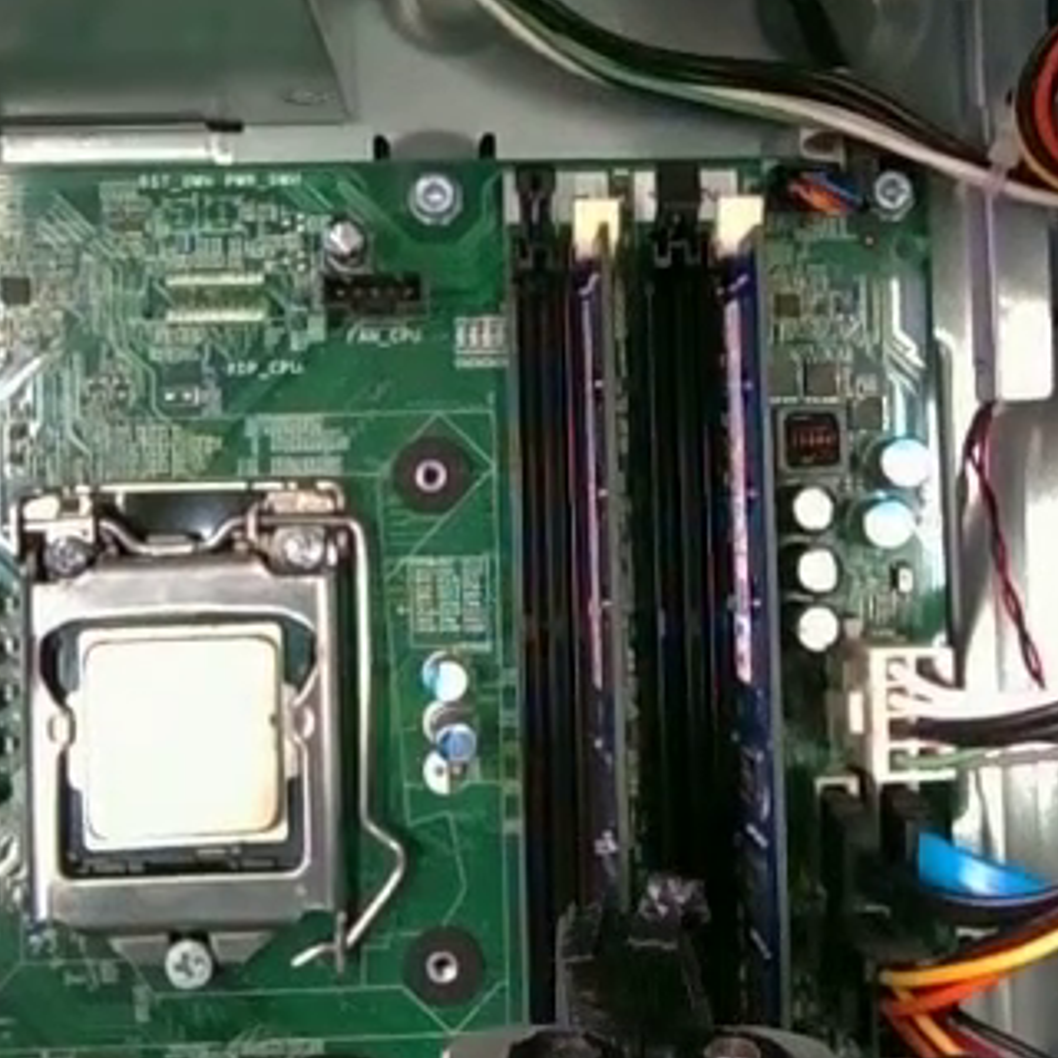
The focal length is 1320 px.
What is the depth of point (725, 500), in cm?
19.2
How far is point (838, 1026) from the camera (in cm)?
17.8
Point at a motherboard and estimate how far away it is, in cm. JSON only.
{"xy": [104, 629], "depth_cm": 19.5}
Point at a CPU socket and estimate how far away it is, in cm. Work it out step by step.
Position in the image: (200, 626)
Edges: (191, 484), (205, 936)
Apparent size = sqrt((205 - 191)^2 + (936 - 484)^2) = 452 px
True size ≈ 6.8 cm
Depth = focal length * true size / apparent size = 1320 * 6.8 / 452 = 19.9 cm
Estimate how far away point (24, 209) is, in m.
0.203
